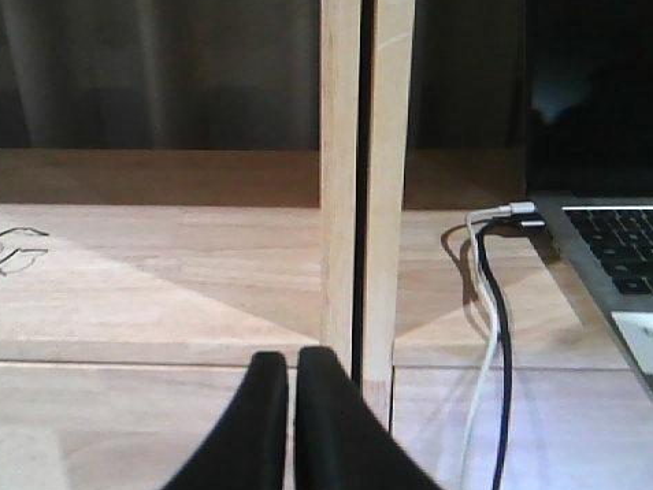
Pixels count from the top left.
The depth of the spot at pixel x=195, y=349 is 39 centimeters.
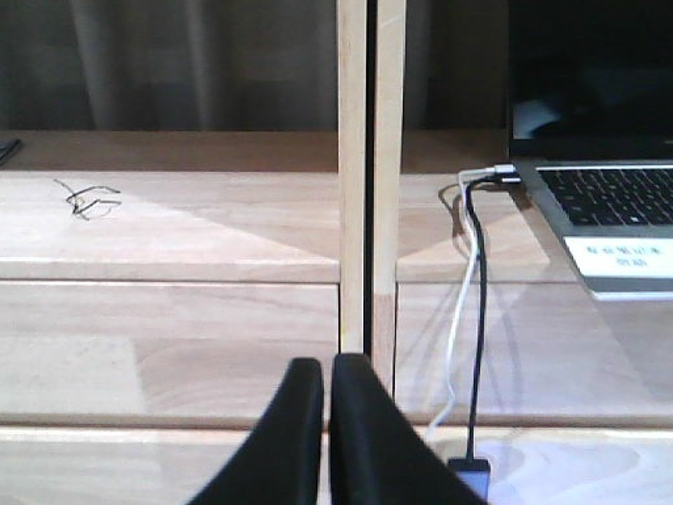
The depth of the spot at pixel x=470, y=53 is 77 centimeters.
